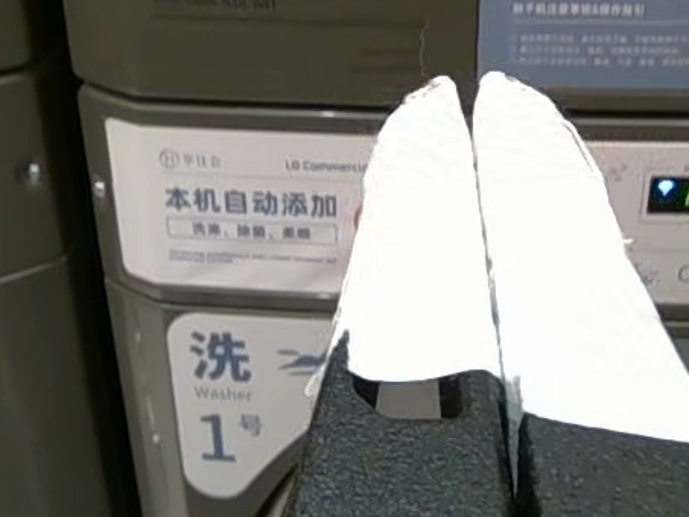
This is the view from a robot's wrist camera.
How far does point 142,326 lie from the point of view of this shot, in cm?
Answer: 63.2 centimeters
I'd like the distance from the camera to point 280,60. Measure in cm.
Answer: 51.5 centimeters
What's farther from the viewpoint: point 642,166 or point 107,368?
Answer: Point 107,368
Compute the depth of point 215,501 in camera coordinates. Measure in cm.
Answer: 69.6 centimeters
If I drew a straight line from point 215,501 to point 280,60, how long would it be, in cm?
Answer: 32.6 centimeters
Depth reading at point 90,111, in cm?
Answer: 56.7 centimeters
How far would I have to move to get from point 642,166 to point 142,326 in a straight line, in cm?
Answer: 31.8 centimeters
